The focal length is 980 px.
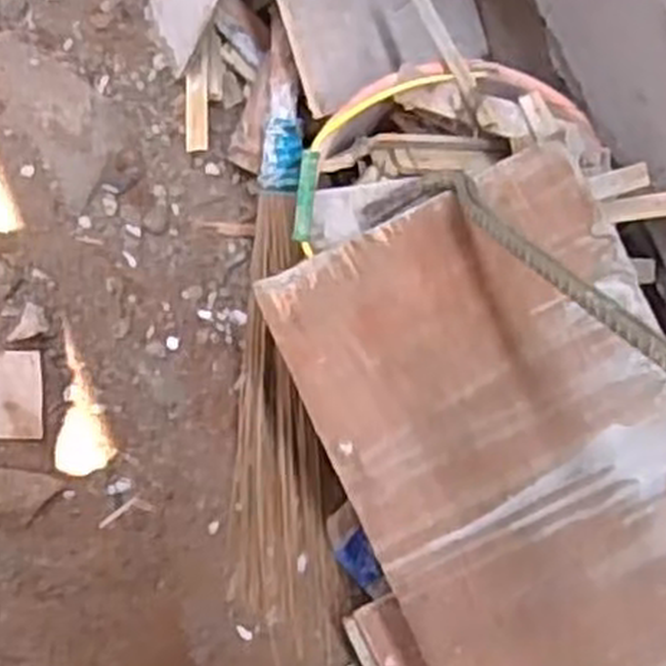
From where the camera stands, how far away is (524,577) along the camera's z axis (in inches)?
36.46

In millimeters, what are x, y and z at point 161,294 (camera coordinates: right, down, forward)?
(-217, -49, 1225)

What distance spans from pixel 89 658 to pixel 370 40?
82.9 cm

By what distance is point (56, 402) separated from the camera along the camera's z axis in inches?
47.53

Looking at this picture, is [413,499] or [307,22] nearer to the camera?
[413,499]

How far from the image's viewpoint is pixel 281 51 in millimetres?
1105

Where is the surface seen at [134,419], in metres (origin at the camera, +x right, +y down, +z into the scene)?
(-0.249, 0.108, 1.212)

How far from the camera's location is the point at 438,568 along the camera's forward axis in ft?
2.99

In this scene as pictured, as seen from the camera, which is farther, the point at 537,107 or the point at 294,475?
the point at 294,475

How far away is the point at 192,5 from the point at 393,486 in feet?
1.95

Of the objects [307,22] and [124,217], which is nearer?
[307,22]

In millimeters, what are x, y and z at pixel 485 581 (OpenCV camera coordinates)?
(137, 227, 919)

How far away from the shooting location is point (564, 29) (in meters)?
1.02

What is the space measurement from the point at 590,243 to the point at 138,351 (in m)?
0.57

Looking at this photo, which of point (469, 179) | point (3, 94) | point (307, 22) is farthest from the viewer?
point (3, 94)

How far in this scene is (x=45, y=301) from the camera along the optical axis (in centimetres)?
119.5

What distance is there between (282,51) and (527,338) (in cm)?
43.5

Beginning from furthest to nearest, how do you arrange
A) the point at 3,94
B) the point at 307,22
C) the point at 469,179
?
the point at 3,94, the point at 307,22, the point at 469,179

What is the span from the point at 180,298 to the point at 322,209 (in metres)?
0.35

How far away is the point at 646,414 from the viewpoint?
921mm

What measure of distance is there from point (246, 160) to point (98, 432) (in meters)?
0.38

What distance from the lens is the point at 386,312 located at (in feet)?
3.00

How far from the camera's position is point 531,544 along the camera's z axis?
3.032ft
